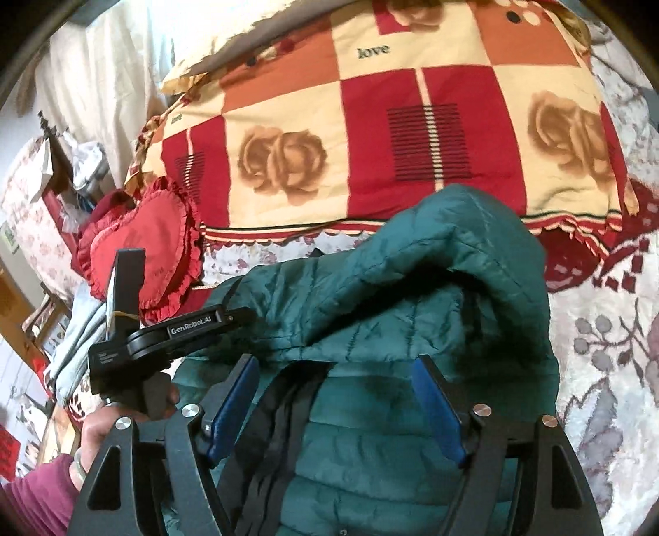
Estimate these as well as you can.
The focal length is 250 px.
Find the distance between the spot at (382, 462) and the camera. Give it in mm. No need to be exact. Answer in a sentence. That's 143 millimetres.
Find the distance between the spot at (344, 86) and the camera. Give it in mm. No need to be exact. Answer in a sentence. That's 326 millimetres.
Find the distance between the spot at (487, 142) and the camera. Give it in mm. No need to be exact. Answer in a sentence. That's 277 millimetres.
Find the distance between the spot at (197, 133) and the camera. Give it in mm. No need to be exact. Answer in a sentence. That's 456 millimetres.
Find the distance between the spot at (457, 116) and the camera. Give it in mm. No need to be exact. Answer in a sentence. That's 286 millimetres.
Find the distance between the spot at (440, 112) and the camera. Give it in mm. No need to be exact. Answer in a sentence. That's 295 millimetres.
